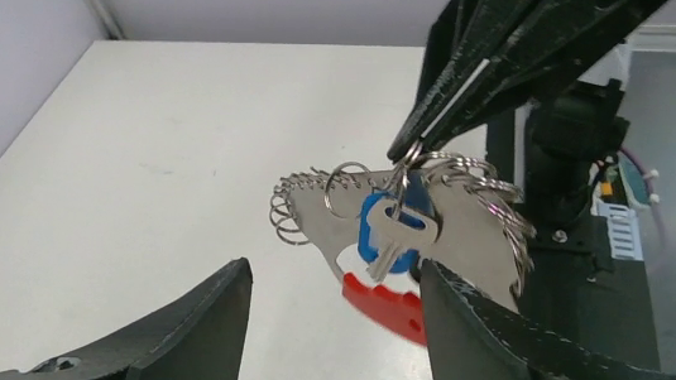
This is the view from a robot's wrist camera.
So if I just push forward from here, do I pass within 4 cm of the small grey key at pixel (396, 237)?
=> Yes
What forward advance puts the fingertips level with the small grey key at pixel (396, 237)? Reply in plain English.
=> That'd be 2.2 cm.
